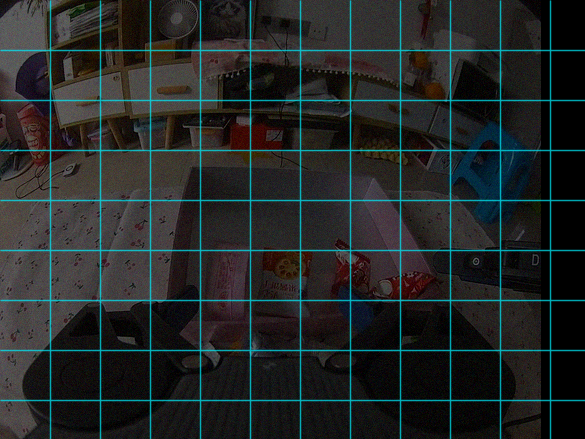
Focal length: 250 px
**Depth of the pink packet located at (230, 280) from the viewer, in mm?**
205

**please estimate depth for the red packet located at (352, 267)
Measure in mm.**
237

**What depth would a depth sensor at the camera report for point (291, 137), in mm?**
1067

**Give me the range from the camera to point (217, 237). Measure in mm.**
275

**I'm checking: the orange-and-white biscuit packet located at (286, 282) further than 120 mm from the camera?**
yes

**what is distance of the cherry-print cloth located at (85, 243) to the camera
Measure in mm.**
247

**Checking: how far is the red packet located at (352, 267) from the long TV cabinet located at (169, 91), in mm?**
914

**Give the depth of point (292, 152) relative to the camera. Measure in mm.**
1079

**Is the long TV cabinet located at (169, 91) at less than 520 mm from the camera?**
no

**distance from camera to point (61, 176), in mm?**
844

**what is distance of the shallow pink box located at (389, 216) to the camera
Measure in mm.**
297

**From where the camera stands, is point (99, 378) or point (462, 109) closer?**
point (99, 378)

